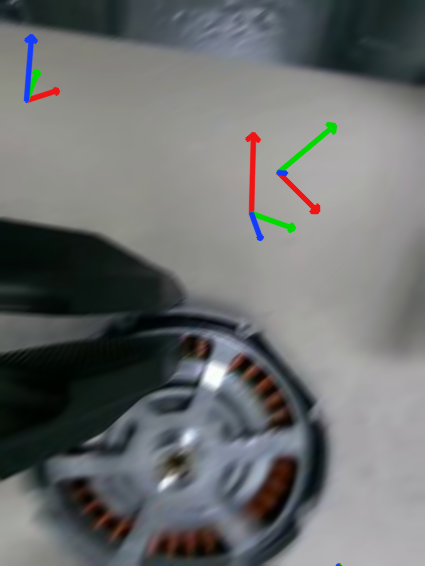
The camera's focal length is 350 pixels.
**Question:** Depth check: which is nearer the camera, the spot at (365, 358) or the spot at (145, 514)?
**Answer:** spot at (145, 514)

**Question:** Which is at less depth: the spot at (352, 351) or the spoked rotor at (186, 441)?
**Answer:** spoked rotor at (186, 441)

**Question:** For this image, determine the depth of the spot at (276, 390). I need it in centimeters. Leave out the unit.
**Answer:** 11.1

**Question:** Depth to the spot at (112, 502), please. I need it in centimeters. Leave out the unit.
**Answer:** 10.7

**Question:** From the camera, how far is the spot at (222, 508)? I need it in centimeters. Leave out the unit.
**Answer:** 10.9

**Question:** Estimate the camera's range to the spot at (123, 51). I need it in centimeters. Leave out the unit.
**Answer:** 11.1

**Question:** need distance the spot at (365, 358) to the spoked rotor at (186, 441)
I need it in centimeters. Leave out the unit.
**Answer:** 7.4

